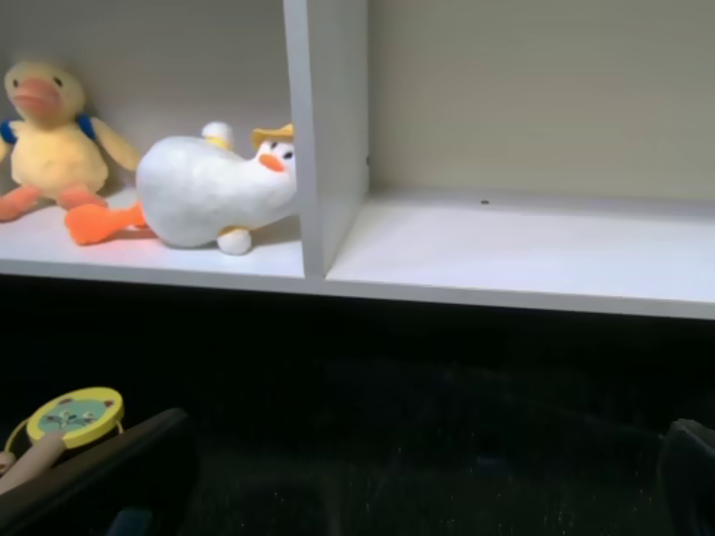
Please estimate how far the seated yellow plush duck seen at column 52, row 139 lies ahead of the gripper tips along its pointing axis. approx. 12.0 inches
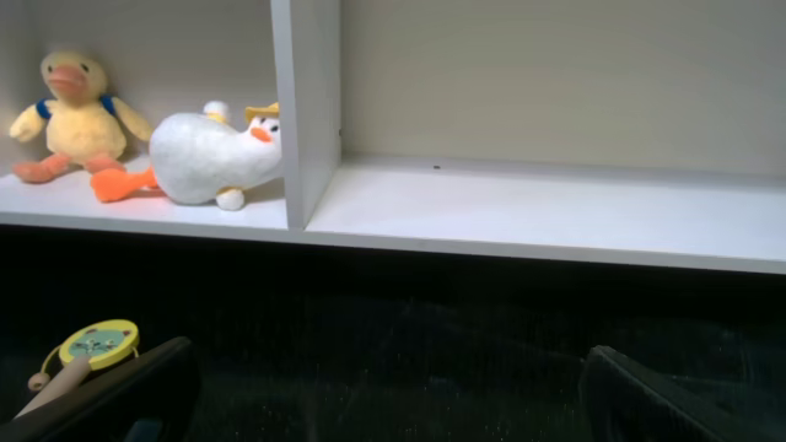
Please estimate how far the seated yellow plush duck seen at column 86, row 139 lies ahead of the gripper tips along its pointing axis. approx. 11.6 inches
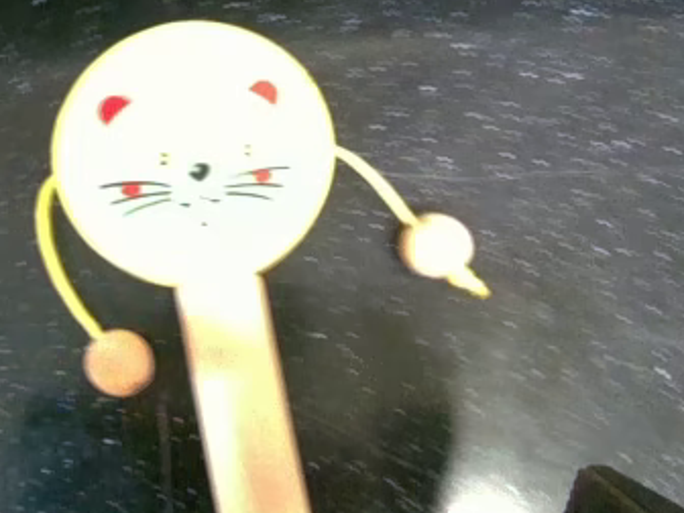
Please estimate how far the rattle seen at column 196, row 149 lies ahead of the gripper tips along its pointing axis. approx. 1.2 inches
